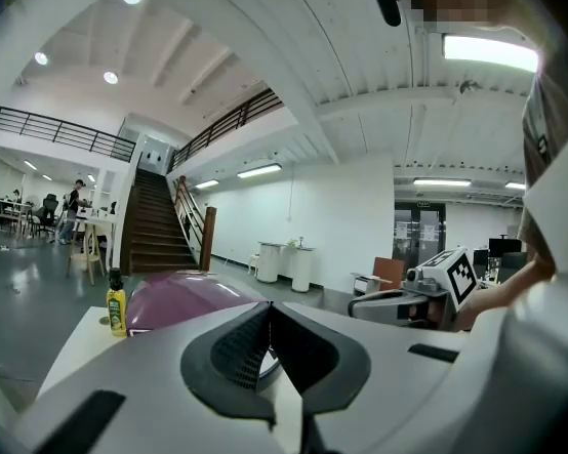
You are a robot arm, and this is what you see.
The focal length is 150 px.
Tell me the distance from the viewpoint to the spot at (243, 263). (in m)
About 3.82 m
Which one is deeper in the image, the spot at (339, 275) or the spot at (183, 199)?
The spot at (183, 199)
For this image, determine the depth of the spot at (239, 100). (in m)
About 4.78 m
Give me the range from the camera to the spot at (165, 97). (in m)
About 4.28 m
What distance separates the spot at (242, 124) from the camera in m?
About 2.78 m
